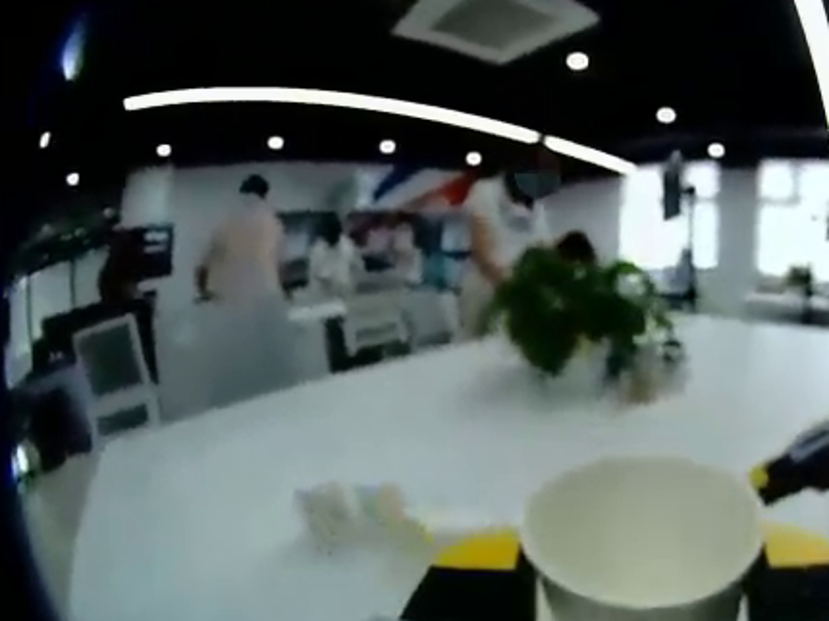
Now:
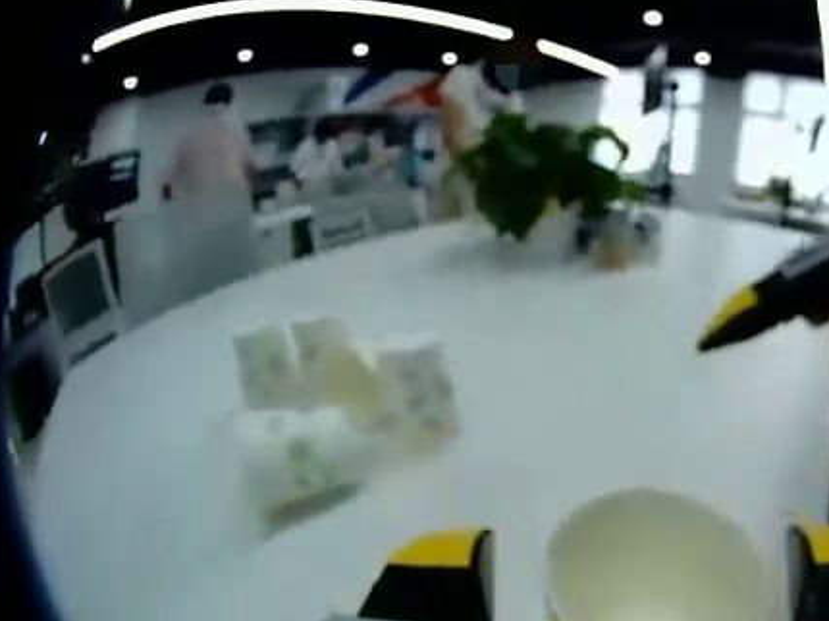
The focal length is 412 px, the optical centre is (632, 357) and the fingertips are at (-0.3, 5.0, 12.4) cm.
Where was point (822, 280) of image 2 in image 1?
[825, 461]
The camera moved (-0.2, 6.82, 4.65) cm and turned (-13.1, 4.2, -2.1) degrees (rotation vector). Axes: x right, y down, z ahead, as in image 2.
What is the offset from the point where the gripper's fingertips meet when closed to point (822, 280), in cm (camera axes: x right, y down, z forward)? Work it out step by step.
Same point in image 1: (825, 461)
Lens distortion: too large to triangulate
Depth by eye ≈ 22.6 cm
Right of the camera ≈ 11.4 cm
Down from the camera ≈ -4.6 cm
Offset = (right, down, depth) − fingertips = (11.4, -4.6, 22.6) − (-0.3, 5.0, 12.4) = (11.7, -9.6, 10.2) cm
Between the fingers? no
